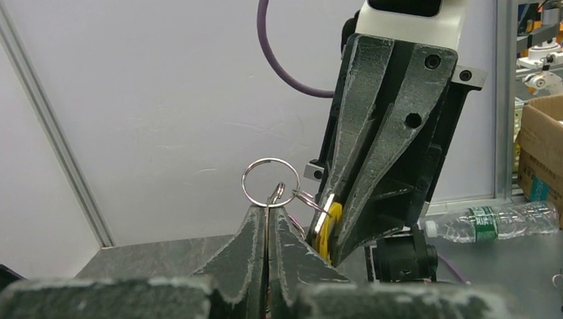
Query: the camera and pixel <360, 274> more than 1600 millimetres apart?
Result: No
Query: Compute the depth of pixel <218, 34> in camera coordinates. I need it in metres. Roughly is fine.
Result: Pixel <218, 34> sits about 0.76 metres away.
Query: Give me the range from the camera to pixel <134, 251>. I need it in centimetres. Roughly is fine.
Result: Pixel <134, 251> sits about 92 centimetres away.
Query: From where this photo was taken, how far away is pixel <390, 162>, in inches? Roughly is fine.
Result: Looks like 7 inches.
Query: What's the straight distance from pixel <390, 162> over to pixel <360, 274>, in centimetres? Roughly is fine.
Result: About 56 centimetres.
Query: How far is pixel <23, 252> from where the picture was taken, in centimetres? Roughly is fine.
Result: Around 77 centimetres.
